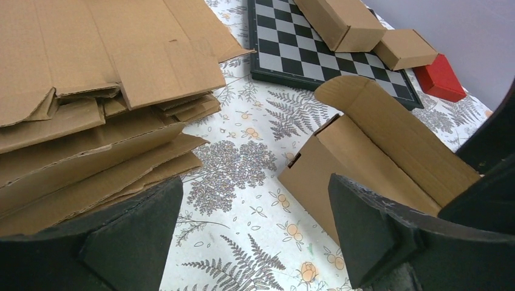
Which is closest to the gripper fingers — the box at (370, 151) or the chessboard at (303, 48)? the box
